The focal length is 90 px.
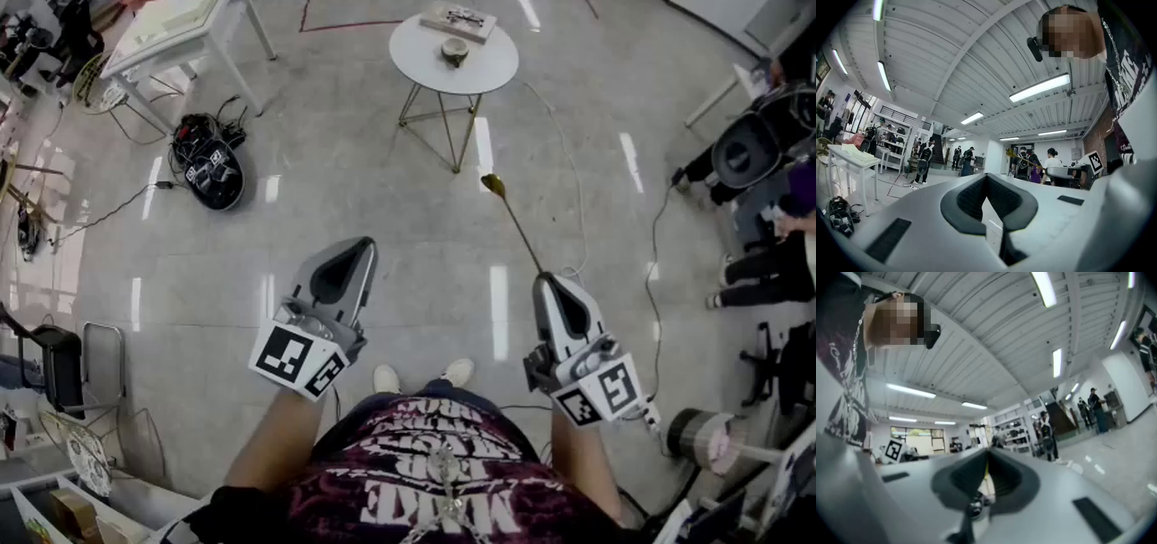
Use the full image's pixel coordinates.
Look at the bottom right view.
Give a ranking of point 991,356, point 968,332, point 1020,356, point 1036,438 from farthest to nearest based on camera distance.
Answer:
point 1036,438, point 1020,356, point 991,356, point 968,332

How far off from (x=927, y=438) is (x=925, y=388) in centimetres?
465.3

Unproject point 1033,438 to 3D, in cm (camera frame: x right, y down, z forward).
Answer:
(214.4, 143.3, 369.5)

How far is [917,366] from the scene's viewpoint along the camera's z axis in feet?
5.24

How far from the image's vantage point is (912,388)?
1990mm

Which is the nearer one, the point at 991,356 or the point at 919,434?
the point at 991,356

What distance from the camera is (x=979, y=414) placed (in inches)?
236.67

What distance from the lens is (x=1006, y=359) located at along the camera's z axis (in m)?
2.02

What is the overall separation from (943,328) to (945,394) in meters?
2.06

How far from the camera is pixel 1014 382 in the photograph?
8.809 ft

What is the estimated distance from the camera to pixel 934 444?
5495 millimetres

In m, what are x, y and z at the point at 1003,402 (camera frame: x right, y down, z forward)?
(0.906, -0.290, 4.774)

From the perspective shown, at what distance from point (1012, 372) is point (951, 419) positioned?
4.06m

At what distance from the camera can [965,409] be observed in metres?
4.58

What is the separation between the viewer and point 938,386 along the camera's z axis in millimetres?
2416

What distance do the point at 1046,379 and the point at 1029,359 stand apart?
1806 millimetres

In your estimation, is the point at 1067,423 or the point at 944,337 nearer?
the point at 944,337
